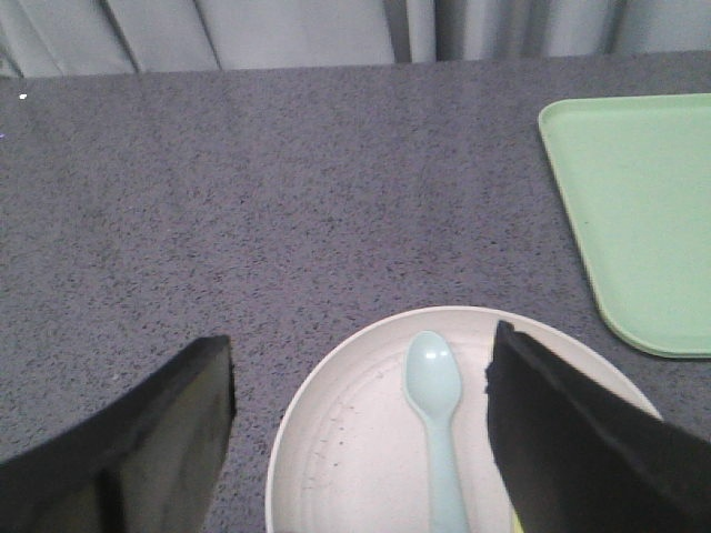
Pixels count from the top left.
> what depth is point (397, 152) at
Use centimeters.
48.0
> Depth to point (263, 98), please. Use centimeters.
56.0
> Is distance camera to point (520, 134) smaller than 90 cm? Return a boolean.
true
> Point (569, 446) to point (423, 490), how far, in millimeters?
224
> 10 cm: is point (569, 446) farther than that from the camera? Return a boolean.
false
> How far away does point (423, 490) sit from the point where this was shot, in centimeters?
28.5
